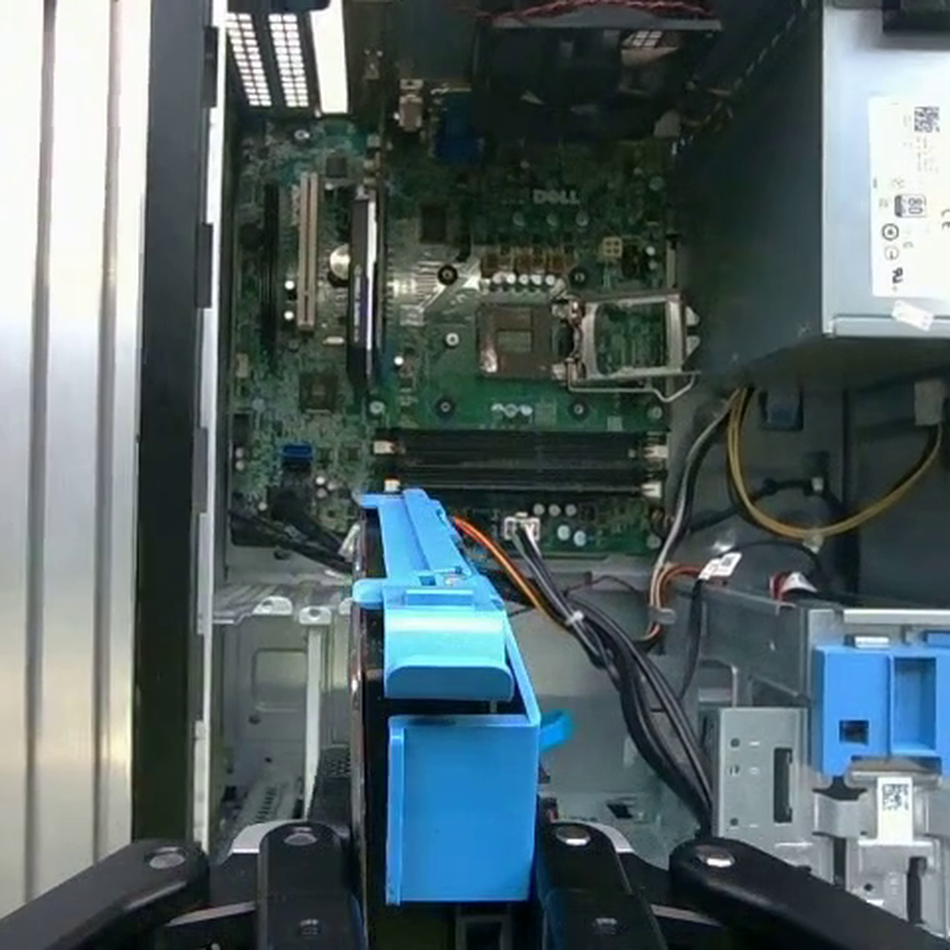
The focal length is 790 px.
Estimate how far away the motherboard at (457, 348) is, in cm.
44.7
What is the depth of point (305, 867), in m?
0.103
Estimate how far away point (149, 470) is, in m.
0.283
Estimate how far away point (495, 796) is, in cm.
10.8
